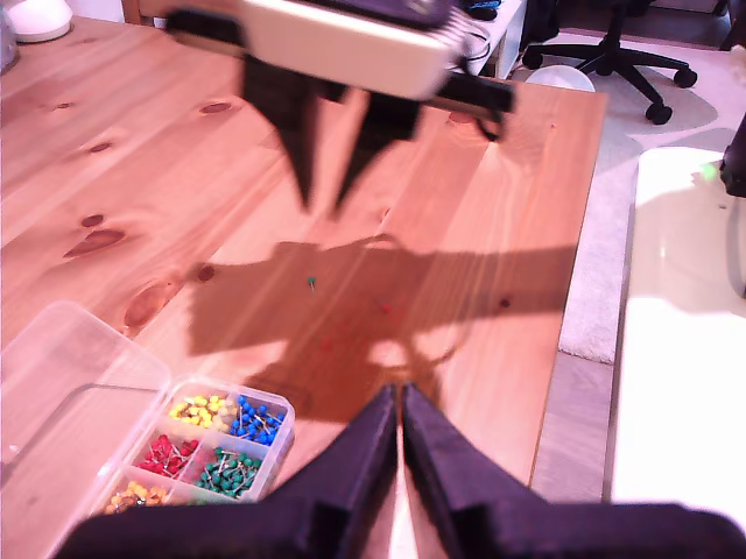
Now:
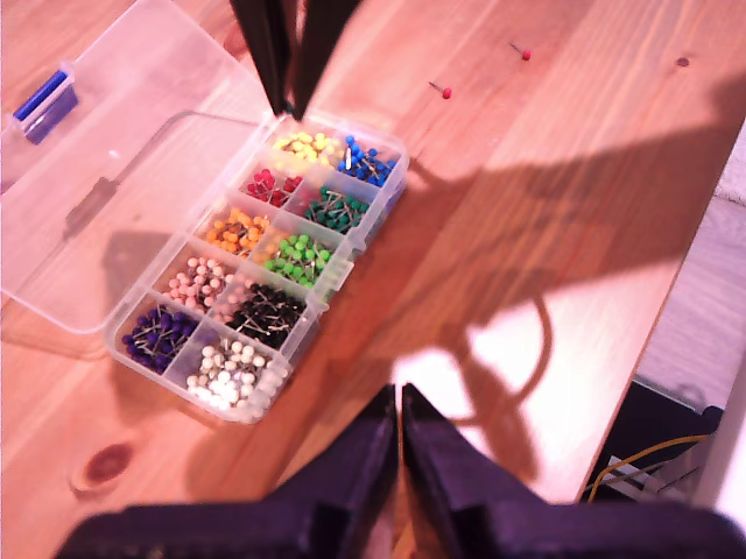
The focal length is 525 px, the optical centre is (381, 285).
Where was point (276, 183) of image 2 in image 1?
[173, 448]
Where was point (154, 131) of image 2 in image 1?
[54, 407]
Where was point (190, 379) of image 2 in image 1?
out of view
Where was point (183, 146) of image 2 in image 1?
[82, 420]
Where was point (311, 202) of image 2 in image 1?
[207, 464]
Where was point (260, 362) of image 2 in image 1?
out of view
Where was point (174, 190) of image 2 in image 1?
[71, 466]
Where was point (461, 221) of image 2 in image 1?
hidden
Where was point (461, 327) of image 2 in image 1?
out of view
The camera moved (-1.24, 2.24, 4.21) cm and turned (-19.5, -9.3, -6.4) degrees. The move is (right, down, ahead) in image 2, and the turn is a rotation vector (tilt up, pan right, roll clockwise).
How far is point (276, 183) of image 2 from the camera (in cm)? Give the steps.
Match in image 1: (173, 448)
Lens distortion: small
Corrected for the turn = (173, 448) rotated by (19.5, 9.3, 6.4) degrees = (267, 244)
Parallax in y = 244 - 183 = 61 px
Pixels from centre = 244 - 285 = -41 px
Depth = (focal length × move down - pixels from centre × move ahead) / parallax = (525 × 2.24 - (-41) × 4.21) / 61 = (1176 - (-172.61)) / 61 = 1348.61 / 61 = 22.1 cm
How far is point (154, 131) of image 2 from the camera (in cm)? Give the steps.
Match in image 1: (54, 407)
Lens distortion: small
Corrected for the turn = (54, 407) rotated by (19.5, 9.3, 6.4) degrees = (164, 194)
Parallax in y = 194 - 131 = 63 px
Pixels from centre = 194 - 285 = -91 px
Depth = (focal length × move down - pixels from centre × move ahead) / parallax = (525 × 2.24 - (-91) × 4.21) / 63 = (1176 - (-383.11)) / 63 = 1559.11 / 63 = 24.7 cm
